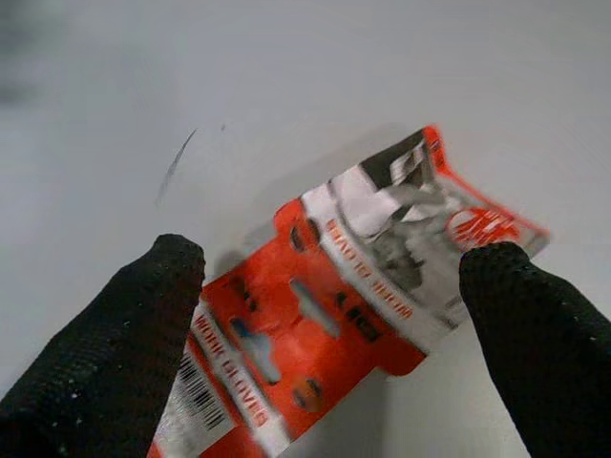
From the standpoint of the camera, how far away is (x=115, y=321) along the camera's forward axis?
0.07 m

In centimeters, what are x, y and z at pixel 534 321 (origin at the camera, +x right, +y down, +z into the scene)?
(4.4, 1.9, 7.5)

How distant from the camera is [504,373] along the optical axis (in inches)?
3.15

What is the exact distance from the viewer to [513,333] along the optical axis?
8.1 cm

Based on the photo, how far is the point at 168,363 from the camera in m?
0.07

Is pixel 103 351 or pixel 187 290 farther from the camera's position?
pixel 187 290

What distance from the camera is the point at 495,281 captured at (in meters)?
0.08

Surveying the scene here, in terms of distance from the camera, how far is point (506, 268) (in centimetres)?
8.2

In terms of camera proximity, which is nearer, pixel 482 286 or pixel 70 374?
pixel 70 374

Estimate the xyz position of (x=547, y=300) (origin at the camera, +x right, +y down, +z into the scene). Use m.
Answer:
(0.045, 0.014, 0.071)

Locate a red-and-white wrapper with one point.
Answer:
(353,296)

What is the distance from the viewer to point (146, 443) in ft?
0.20

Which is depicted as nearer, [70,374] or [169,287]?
[70,374]

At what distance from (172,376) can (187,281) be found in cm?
1.9

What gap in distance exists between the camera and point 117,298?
0.216 ft
